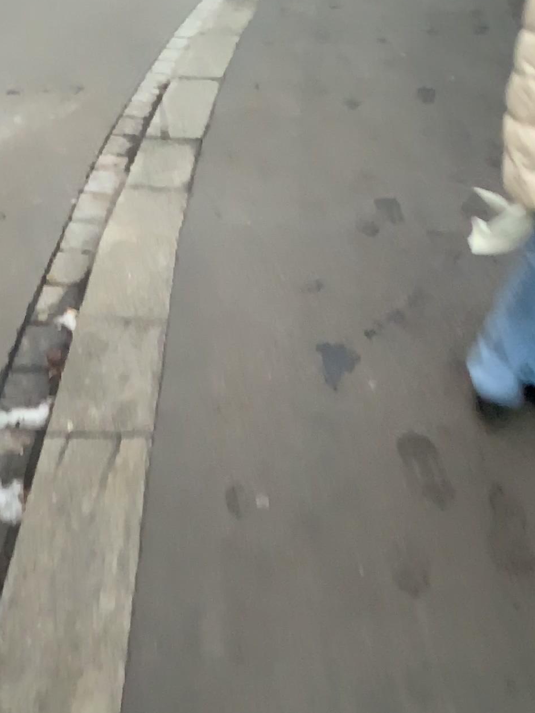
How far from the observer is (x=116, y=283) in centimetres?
260

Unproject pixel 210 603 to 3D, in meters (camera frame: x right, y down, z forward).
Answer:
(-0.10, 0.45, 1.64)

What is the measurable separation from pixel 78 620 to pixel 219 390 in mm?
717

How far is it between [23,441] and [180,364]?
424 millimetres

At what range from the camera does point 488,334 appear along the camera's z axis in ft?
6.64

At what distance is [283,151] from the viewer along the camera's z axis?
3.57 meters

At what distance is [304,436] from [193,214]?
124 cm

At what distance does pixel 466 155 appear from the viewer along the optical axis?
359cm

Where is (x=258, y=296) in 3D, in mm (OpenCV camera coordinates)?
(-28, -172, 2553)

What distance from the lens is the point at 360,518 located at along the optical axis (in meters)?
1.84

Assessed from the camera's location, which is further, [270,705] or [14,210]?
[14,210]

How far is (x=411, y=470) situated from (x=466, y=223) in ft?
4.23

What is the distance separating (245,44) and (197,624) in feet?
12.9

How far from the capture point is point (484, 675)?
1550 mm

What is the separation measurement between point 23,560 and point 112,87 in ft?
10.0

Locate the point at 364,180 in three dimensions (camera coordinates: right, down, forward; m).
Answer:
(0.36, -0.65, 3.33)

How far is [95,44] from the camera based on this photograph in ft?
15.8

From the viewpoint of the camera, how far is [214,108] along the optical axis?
402 cm

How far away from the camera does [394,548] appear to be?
178 cm
